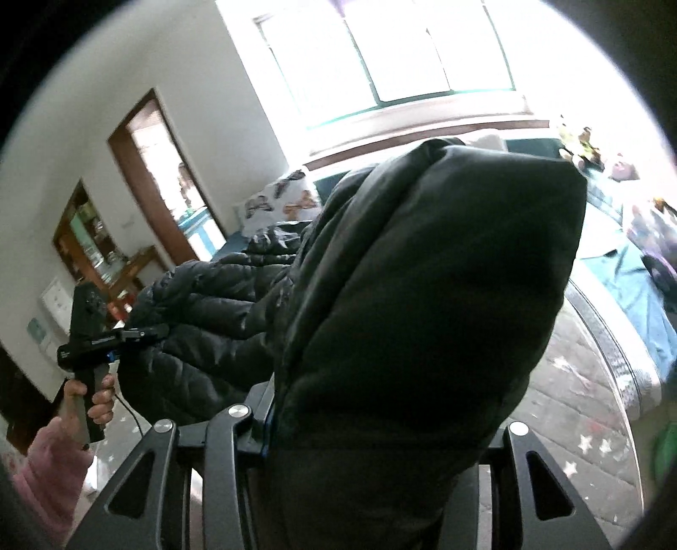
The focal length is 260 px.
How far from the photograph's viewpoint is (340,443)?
0.061 metres

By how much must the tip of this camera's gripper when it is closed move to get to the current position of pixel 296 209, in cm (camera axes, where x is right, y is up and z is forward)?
(-27.6, 57.3, 150.1)

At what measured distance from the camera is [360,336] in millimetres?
62

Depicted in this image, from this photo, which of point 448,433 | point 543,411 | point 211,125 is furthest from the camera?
point 211,125

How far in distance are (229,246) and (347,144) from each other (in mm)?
1224

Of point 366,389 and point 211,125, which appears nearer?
point 366,389

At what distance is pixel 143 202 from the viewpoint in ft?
6.184

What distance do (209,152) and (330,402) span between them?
2064mm

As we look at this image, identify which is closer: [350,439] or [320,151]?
[350,439]

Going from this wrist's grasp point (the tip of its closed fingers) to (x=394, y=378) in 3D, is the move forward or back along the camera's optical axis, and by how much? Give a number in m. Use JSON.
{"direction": "back", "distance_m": 0.072}

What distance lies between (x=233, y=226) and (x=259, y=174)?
0.505m

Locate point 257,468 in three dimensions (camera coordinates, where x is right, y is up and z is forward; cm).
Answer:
(-2.5, -5.4, 6.2)

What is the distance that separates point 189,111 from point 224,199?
2.597 ft

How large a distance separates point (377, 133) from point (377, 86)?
522mm

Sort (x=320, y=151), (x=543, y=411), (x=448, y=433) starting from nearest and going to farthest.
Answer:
1. (x=448, y=433)
2. (x=543, y=411)
3. (x=320, y=151)

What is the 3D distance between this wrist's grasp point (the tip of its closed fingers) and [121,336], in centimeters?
25.1

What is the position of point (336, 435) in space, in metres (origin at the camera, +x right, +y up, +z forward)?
(0.000, -0.039, 0.062)

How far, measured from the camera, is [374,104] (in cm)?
189.8

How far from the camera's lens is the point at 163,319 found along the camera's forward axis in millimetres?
277

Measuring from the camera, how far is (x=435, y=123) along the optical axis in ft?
5.321

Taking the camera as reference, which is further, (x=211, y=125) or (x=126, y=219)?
(x=126, y=219)

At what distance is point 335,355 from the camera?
0.066m

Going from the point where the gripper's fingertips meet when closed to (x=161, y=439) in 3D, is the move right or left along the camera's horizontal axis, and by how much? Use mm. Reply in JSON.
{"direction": "left", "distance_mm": 52}

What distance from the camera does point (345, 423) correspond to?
6.3 cm

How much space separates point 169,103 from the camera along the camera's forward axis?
3.955 feet

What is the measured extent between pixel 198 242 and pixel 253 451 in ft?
11.005

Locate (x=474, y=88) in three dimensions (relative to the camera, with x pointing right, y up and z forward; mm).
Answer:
(1299, 1927, 1617)
